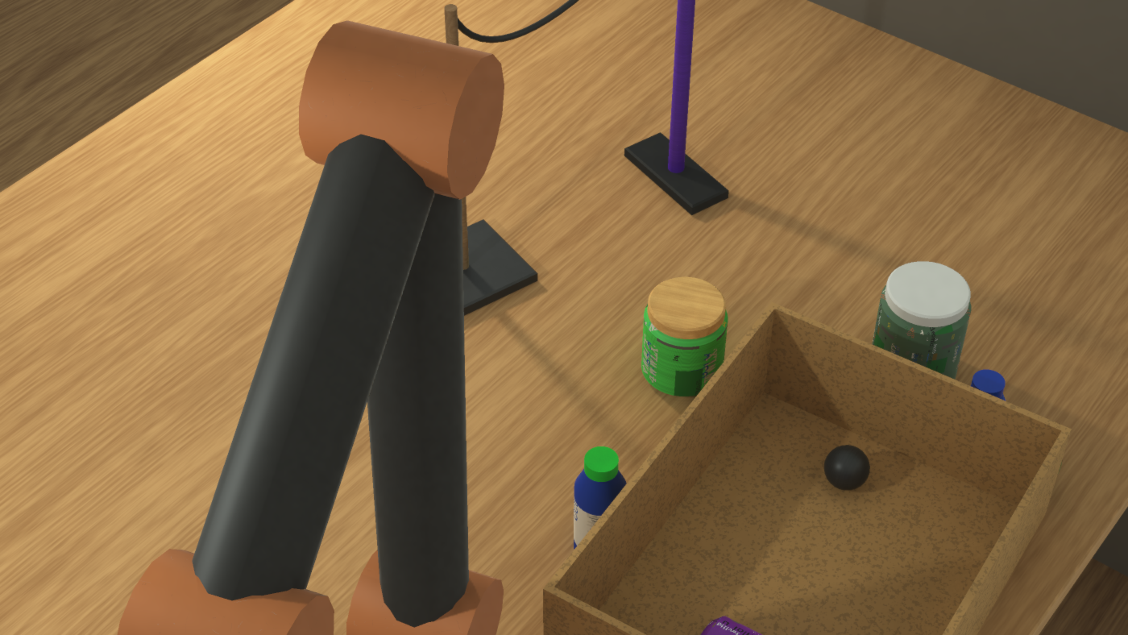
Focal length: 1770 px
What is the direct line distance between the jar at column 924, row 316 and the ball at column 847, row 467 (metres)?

0.17

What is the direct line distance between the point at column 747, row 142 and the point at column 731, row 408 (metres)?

0.47

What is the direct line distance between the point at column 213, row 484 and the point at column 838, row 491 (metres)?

0.59

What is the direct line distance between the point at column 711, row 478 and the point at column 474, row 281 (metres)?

0.35

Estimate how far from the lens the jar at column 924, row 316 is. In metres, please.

1.68

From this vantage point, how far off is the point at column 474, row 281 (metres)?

1.85

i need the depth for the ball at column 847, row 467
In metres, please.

1.64

